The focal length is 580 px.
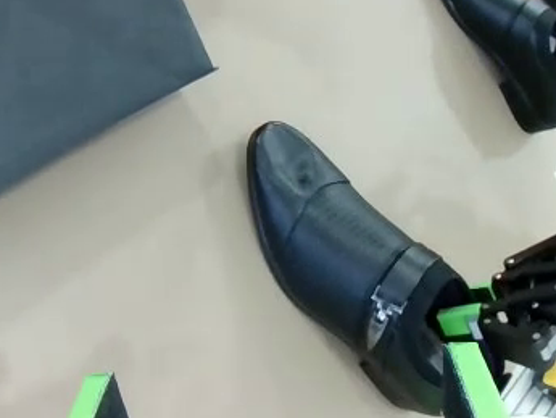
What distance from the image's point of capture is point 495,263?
579mm

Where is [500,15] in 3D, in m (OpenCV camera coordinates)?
(0.249, -0.216, 0.598)

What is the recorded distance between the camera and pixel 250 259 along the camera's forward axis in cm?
43.8

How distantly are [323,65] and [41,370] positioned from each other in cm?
34.7

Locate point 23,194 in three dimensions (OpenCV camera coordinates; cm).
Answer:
(-16.8, -1.0, 36.2)

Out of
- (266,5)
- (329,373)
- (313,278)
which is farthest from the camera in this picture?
(266,5)

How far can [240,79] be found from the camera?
468mm

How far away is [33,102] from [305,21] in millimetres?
286

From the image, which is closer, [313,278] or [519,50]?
[313,278]

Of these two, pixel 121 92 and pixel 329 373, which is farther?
pixel 329 373

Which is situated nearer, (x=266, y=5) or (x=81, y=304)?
(x=81, y=304)

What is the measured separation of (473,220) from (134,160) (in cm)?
34.8

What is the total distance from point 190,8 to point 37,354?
29.2cm

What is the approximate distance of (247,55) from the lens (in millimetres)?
476

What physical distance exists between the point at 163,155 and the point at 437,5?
0.39m

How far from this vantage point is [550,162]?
2.217 feet

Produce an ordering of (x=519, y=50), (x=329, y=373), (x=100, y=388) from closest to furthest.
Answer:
1. (x=100, y=388)
2. (x=329, y=373)
3. (x=519, y=50)

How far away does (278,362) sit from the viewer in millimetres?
431

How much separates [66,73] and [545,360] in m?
0.35

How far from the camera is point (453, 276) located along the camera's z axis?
1.355 feet

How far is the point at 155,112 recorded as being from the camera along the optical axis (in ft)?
1.39

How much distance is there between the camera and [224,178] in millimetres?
442

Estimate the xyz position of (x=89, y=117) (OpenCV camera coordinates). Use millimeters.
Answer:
(-112, -55, 333)
